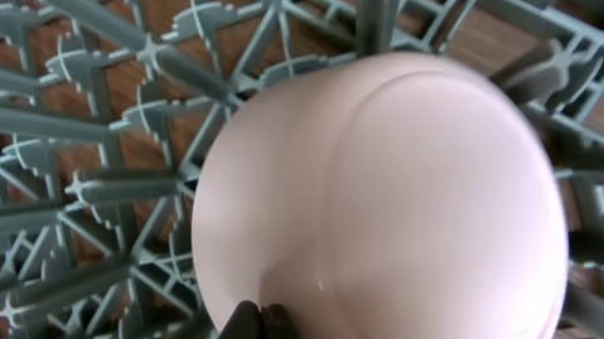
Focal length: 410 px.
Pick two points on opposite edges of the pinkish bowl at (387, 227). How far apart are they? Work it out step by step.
Real span ≈ 10.2 cm
Opposite edges: (192, 228), (565, 228)
Span in pixels = 565 - 192 = 373 px
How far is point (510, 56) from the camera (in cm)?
18.6
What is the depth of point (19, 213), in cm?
20.8
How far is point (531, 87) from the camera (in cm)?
11.5
